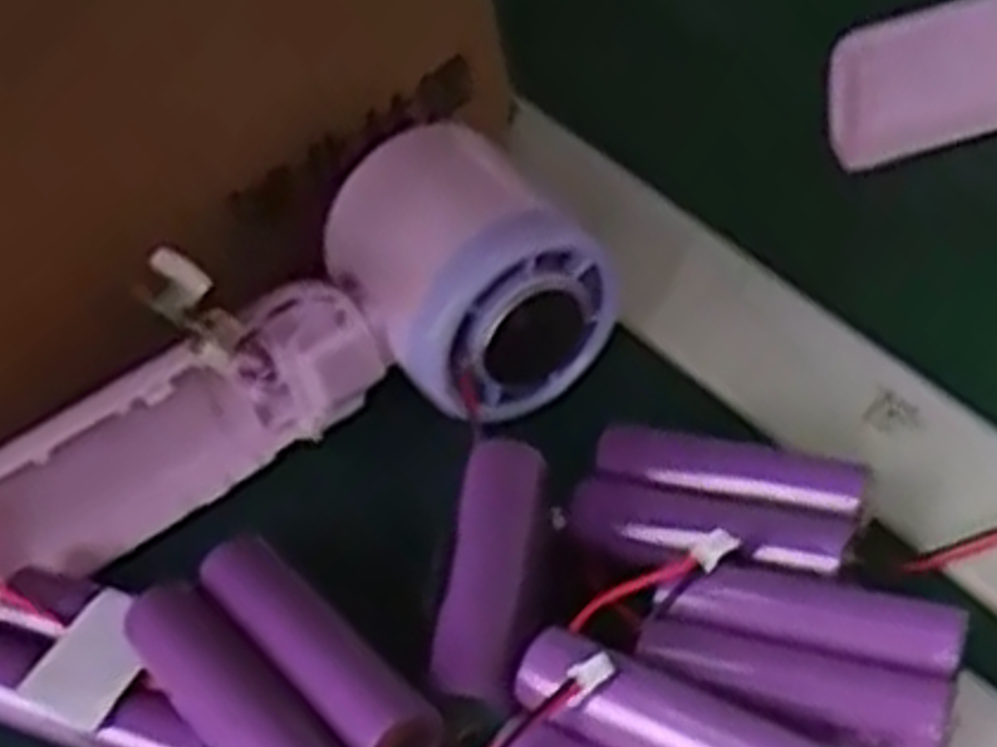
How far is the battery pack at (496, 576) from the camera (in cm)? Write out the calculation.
Opposite edges: (520, 442), (471, 701)
Real size: about 5.6 cm
Apparent size = sqrt((520 - 471)^2 + (701 - 442)^2) = 264 px
Focal length: about 1480 px
Depth = focal length * real size / apparent size = 1480 * 5.6 / 264 = 31.4 cm
